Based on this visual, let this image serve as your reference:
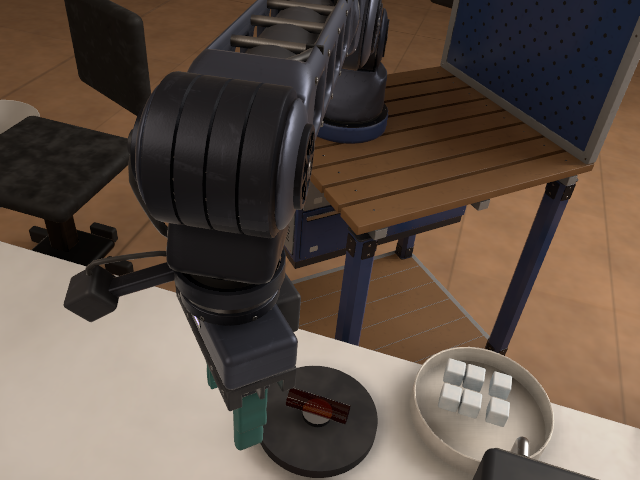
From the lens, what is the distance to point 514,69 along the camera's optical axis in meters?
1.47

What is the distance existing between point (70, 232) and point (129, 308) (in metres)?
1.12

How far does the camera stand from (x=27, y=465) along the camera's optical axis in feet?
2.66

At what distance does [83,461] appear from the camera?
820mm

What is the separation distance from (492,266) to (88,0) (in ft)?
5.65

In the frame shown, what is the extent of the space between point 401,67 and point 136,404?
128.70 inches

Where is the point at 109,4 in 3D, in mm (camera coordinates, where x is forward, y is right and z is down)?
(1902, -667, -746)

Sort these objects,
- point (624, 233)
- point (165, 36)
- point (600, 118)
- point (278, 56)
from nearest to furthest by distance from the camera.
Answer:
point (278, 56) < point (600, 118) < point (624, 233) < point (165, 36)

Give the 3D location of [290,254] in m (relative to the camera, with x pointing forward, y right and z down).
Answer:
(1.557, -0.076, 0.038)

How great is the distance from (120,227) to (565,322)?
171.0cm

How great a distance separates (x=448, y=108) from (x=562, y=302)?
3.517ft

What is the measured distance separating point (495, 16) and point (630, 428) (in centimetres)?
101.0

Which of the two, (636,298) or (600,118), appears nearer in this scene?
(600,118)

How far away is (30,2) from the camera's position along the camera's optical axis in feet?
13.67

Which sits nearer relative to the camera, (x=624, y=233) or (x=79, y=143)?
(x=79, y=143)

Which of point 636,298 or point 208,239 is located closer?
point 208,239

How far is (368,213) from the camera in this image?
3.744 feet

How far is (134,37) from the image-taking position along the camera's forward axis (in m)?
1.87

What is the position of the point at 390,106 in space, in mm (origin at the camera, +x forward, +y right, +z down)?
(1494, 175, -332)

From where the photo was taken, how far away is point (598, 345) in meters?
2.07

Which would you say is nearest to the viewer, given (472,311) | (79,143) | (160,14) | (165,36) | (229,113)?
(229,113)

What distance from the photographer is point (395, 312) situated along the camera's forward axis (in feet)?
6.20

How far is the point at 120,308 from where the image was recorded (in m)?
1.04
